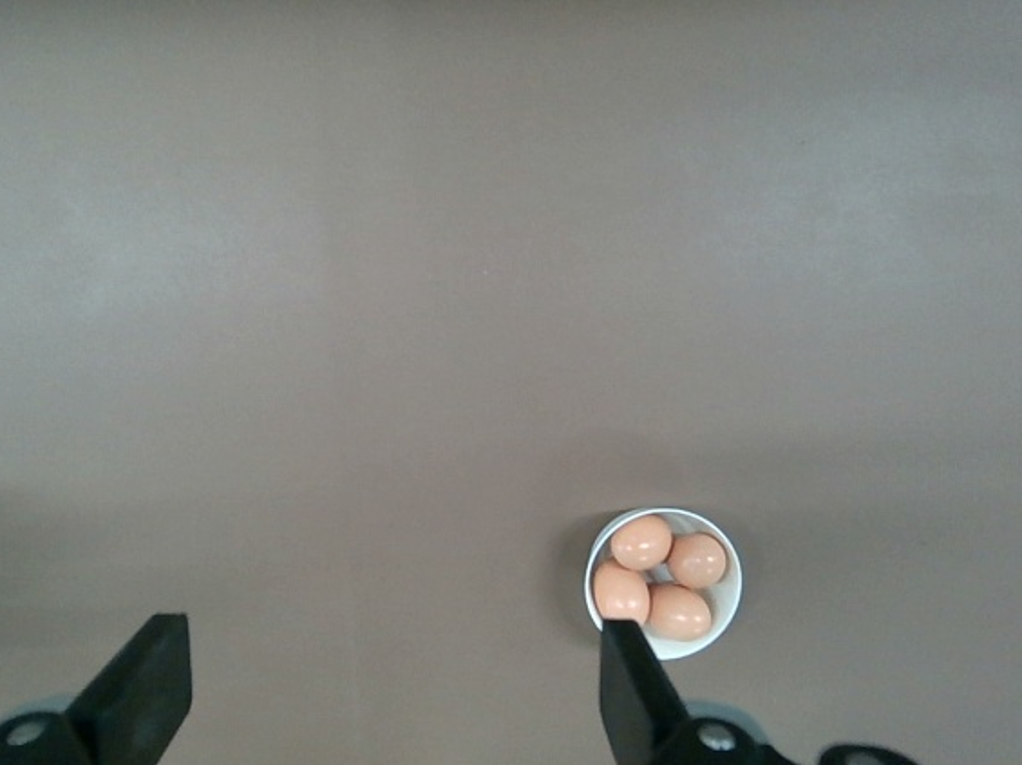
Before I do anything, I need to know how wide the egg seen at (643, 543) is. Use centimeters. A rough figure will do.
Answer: ~3 cm
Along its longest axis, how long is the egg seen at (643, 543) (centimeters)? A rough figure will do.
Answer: ~5 cm
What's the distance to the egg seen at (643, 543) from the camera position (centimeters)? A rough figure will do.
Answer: ~52 cm
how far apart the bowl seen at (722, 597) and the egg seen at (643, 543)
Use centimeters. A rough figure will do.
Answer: ~8 cm
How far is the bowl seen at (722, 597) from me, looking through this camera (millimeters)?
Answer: ~533 mm
